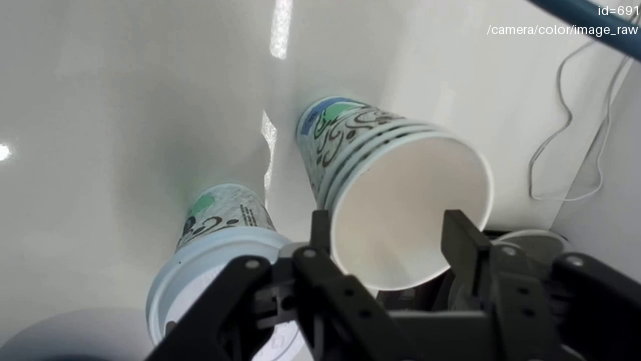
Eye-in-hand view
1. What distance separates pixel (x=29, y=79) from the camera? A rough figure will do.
22 cm
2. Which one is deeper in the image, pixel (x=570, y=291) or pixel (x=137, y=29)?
pixel (x=137, y=29)
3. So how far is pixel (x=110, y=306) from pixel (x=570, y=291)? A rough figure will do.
33 cm
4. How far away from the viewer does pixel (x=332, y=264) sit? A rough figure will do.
12 cm
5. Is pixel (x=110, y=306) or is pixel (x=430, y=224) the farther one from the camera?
pixel (x=110, y=306)
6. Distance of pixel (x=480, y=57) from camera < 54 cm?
yes
